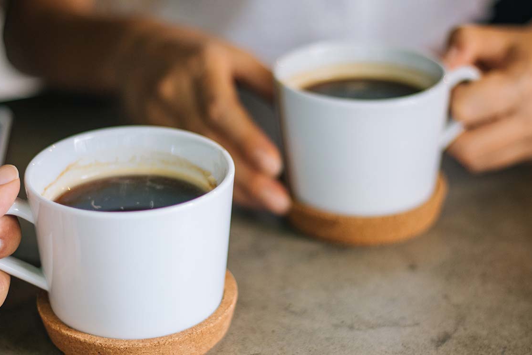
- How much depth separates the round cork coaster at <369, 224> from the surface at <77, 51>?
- 18.7 cm
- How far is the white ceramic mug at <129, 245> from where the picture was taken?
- 38.8 cm
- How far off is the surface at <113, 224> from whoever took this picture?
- 38.3 cm
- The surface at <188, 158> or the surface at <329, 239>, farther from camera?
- the surface at <329, 239>
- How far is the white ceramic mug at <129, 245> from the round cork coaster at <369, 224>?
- 16.1 cm
